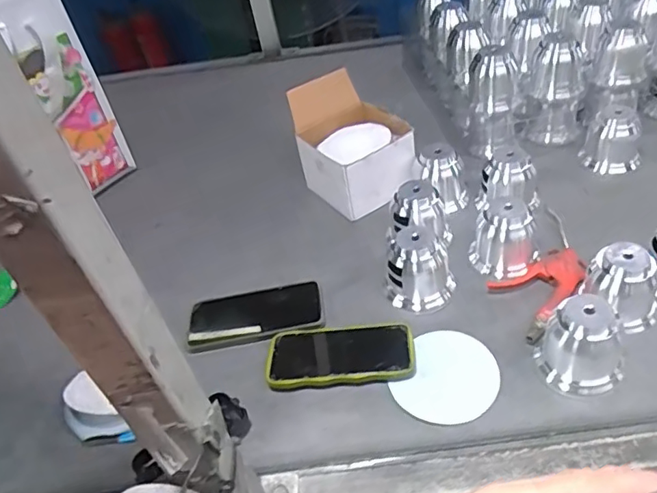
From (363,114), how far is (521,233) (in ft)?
1.192

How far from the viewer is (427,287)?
66.0 centimetres

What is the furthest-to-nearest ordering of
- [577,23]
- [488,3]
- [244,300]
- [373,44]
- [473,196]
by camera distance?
[373,44] → [488,3] → [577,23] → [473,196] → [244,300]

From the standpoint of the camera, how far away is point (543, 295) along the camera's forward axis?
0.659 m

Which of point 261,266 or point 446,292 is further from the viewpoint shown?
point 261,266

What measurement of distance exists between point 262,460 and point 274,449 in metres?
0.016

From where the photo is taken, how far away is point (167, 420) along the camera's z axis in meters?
0.390

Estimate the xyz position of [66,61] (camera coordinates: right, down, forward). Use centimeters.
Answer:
(-42.4, -30.2, 94.2)

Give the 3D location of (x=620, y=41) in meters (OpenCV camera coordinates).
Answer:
(0.459, -0.322, 0.829)

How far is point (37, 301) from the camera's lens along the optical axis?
12.28 inches

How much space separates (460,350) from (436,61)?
2.176 feet

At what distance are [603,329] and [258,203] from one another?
72.7cm

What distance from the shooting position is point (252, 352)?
66.9 centimetres

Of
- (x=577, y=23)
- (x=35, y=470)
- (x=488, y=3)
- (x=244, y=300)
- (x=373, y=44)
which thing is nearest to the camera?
(x=35, y=470)

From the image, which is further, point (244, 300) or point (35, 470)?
point (244, 300)

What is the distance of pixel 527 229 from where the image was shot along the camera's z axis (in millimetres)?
660

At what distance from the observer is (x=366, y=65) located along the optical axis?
140.8 cm

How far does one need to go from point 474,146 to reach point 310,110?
0.279m

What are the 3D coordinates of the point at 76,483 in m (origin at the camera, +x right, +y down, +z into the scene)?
(-0.256, 0.242, 0.587)

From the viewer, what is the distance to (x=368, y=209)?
2.758 ft

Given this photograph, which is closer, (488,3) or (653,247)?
(653,247)

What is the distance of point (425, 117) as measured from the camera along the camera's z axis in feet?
3.556

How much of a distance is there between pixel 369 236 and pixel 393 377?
28.9 centimetres
